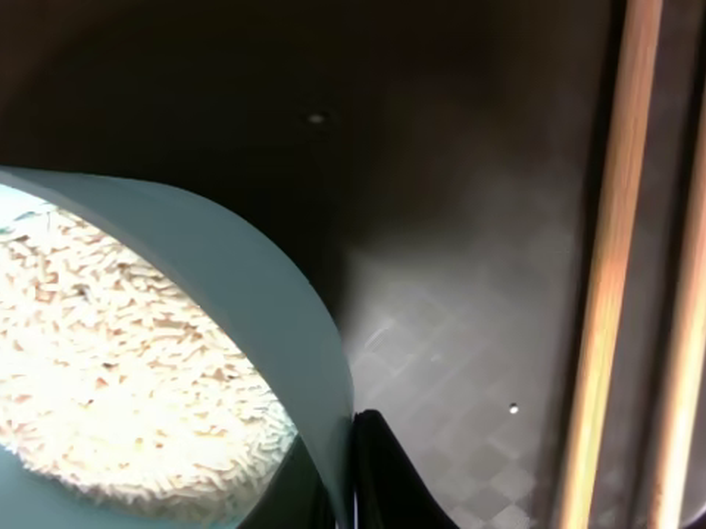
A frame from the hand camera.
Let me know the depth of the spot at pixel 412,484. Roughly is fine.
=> 6 cm
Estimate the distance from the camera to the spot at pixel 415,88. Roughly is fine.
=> 12 cm
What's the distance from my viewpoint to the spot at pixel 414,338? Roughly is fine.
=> 14 cm
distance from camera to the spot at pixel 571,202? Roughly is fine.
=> 12 cm
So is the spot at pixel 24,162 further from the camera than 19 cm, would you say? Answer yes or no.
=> no
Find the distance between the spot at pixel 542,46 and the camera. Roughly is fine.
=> 11 cm
